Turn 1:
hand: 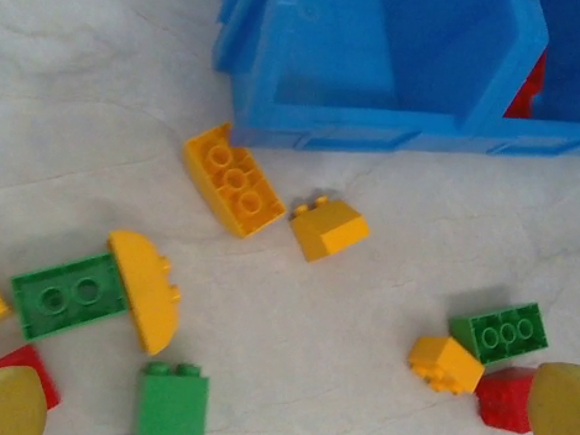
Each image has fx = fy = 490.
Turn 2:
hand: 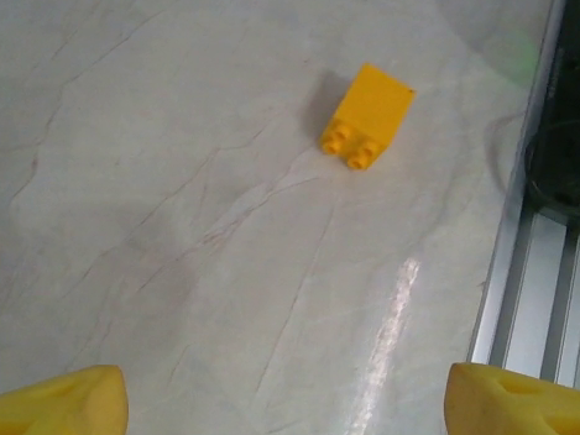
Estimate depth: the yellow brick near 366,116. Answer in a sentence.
The range from the camera to the yellow brick near 366,116 is 24.3 centimeters.

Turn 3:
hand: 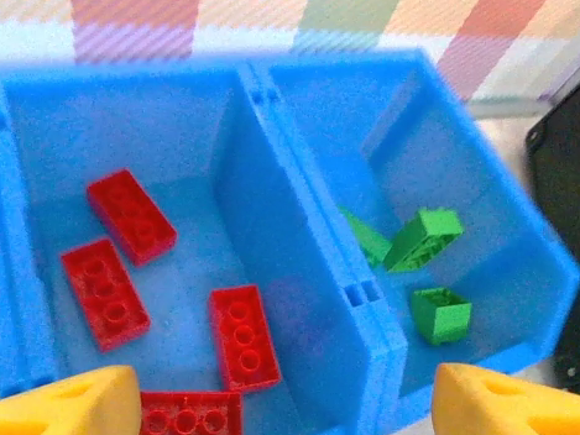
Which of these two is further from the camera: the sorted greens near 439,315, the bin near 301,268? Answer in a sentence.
Of the sorted greens near 439,315 and the bin near 301,268, the camera is farther from the sorted greens.

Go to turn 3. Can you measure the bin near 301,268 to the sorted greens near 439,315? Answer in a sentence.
The bin near 301,268 and the sorted greens near 439,315 sit about 13.4 centimeters from each other.

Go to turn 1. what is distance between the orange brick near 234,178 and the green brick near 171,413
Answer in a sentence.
The Euclidean distance from the orange brick near 234,178 to the green brick near 171,413 measures 12.9 centimeters.

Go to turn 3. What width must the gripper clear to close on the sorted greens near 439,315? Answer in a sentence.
The sorted greens near 439,315 measures 4.1 centimeters across.

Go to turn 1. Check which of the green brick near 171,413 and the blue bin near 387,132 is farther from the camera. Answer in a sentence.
Of the green brick near 171,413 and the blue bin near 387,132, the one sitting further away is the blue bin.

